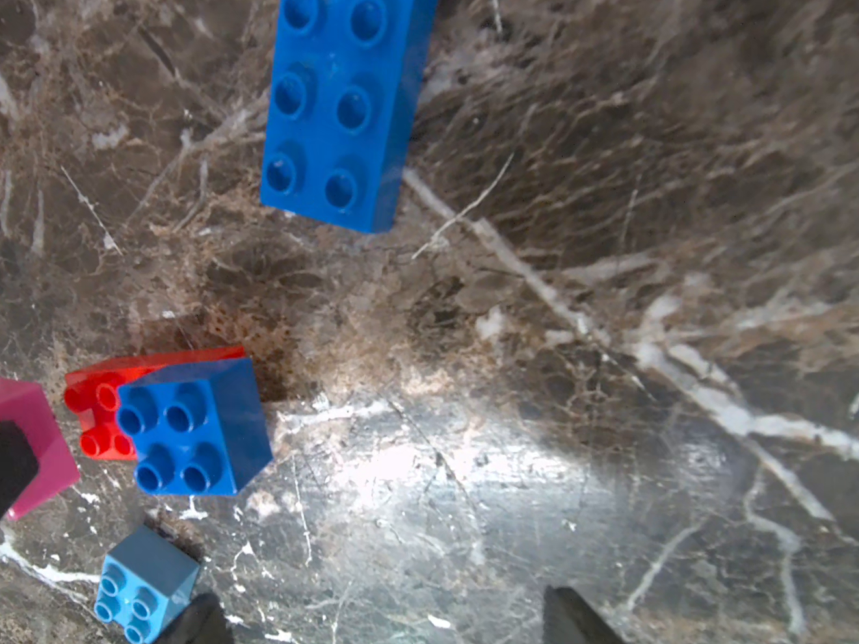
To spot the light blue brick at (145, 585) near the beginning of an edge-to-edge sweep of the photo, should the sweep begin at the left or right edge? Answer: Left
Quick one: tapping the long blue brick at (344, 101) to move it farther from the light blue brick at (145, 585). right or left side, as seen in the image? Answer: Left
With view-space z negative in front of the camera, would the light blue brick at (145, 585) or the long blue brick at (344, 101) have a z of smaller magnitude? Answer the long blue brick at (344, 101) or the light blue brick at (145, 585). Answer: The long blue brick
